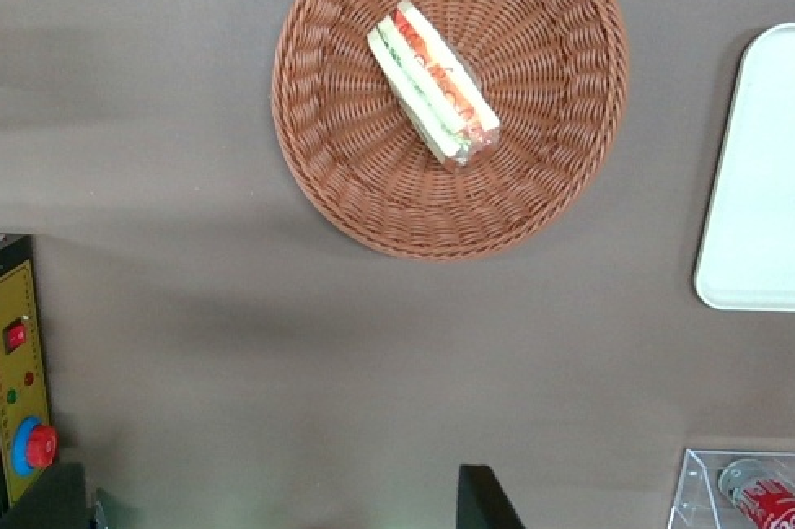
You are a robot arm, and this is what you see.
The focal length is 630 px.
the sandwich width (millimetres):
54
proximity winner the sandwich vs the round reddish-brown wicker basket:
sandwich
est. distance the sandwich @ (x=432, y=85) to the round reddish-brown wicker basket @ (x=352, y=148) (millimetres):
118
